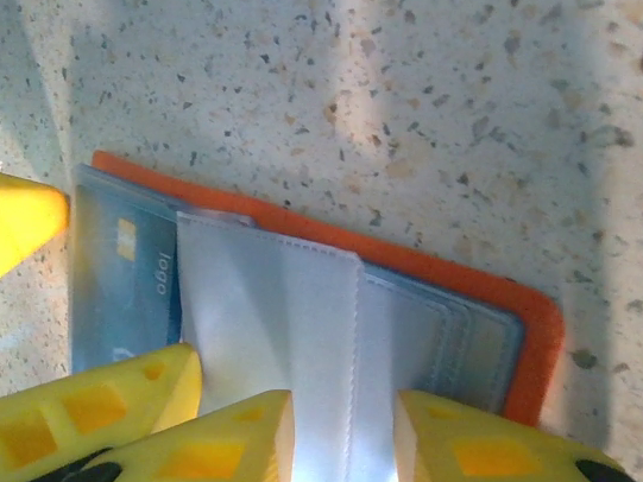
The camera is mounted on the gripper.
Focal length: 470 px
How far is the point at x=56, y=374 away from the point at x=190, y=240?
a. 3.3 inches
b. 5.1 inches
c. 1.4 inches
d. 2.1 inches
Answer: b.
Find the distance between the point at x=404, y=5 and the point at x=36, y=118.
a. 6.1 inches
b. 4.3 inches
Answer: a.
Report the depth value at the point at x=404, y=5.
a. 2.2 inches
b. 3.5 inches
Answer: b.
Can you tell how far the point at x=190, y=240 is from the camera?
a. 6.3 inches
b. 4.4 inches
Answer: b.
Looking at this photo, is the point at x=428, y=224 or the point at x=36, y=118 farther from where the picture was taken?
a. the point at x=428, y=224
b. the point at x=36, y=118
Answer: b.
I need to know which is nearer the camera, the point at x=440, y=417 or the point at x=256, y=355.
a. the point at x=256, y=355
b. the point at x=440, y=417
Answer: b.
